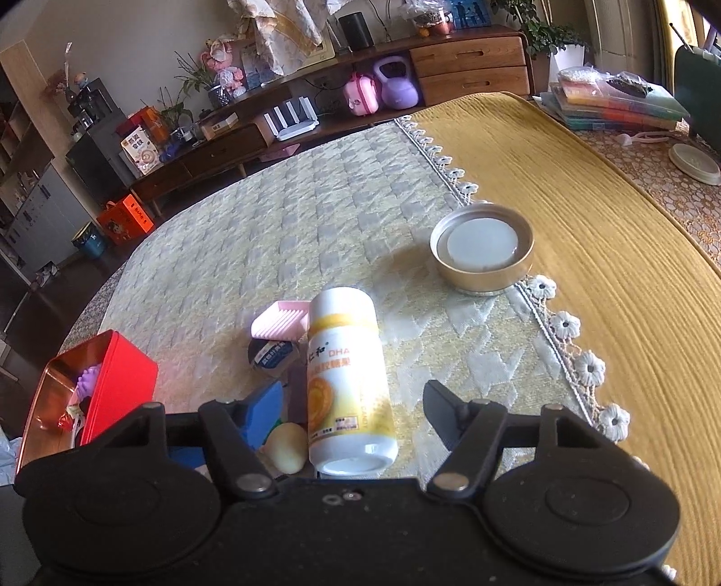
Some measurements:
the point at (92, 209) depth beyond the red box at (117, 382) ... 1.9 m.
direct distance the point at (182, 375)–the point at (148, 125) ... 2.3 m.
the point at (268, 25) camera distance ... 1.2 m.
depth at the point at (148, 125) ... 1.8 m.
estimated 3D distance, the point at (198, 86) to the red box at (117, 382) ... 2.0 m.
